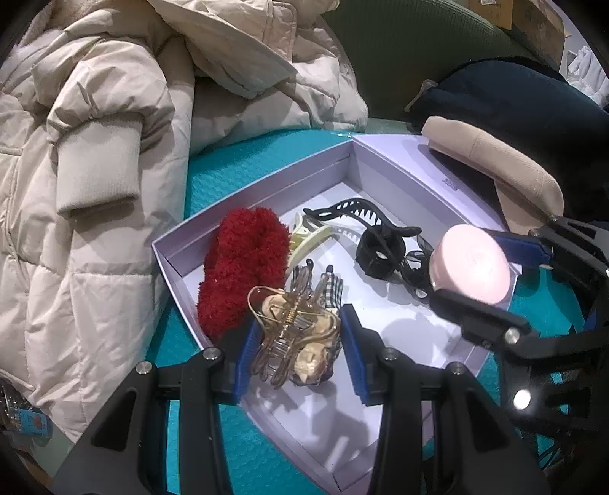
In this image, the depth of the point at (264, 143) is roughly 259 mm.
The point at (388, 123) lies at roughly 411 mm from the camera.
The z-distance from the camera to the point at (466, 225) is 110 mm.
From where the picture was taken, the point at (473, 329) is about 78 mm away.
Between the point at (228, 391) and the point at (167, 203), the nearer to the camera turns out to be the point at (228, 391).
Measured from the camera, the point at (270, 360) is 99 mm away.
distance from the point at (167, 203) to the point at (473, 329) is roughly 214 mm
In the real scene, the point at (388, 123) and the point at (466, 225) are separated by 394 mm, point to point.
